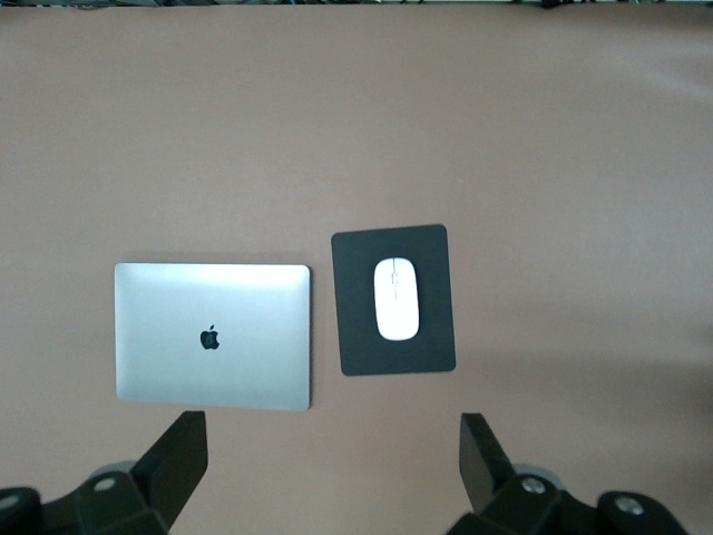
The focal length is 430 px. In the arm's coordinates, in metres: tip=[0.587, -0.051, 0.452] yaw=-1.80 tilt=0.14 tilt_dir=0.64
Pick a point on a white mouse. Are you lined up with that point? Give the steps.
White mouse: at (394, 275)
Going straight down, the gripper lands at: (388, 317)
Error right in the image ≈ 0.011 m
Error up in the image ≈ 0.058 m
Image right, in the arm's axes = (cos(yaw), sin(yaw)) = (cos(-1.80), sin(-1.80)) = (-0.227, -0.974)
Image up, in the arm's axes = (-sin(yaw), cos(yaw)) = (0.974, -0.227)
Move = error right * image right + error up * image up = 0.011 * (-0.227, -0.974) + 0.058 * (0.974, -0.227) = (0.054, -0.024) m
Goal = tip + move = (0.587, -0.051) + (0.054, -0.024) = (0.641, -0.075) m
Length of the move = sqrt(0.054^2 + (-0.024)^2) = 0.059 m
Lined up (within 0.02 m)? 0.059 >= 0.02, so no
